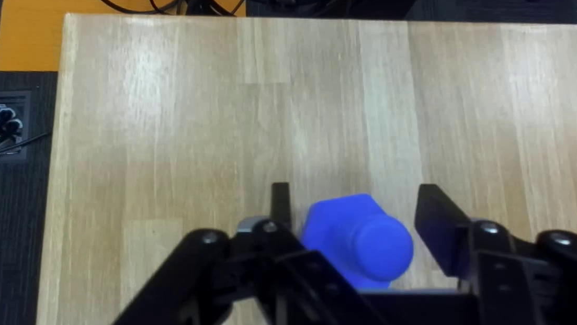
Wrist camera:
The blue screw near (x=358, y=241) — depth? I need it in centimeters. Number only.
13.2
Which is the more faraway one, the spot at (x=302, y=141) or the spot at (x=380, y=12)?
spot at (x=380, y=12)
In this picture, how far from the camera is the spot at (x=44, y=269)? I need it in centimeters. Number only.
18.2
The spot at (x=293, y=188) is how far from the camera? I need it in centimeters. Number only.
19.6
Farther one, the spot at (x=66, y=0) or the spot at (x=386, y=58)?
spot at (x=66, y=0)
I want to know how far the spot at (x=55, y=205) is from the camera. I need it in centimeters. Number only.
18.6
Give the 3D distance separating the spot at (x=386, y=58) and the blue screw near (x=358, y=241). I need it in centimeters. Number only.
12.1
